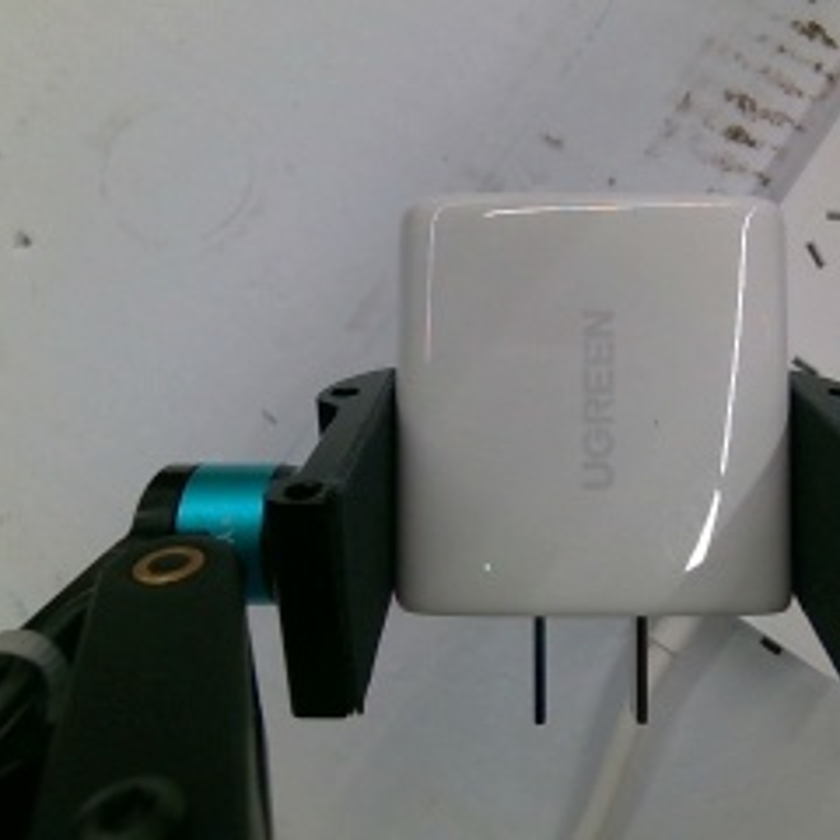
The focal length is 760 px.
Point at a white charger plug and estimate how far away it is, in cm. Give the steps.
Pixel: (596, 390)
Edge pixels: (594, 197), (594, 614)
Size in the image = 614 - 197 = 417 px
True size ≈ 4.5 cm
Depth = focal length * true size / size in the image = 760 * 4.5 / 417 = 8.2 cm
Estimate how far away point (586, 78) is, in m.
0.252
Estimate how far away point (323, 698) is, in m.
0.075
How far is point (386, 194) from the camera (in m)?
0.245
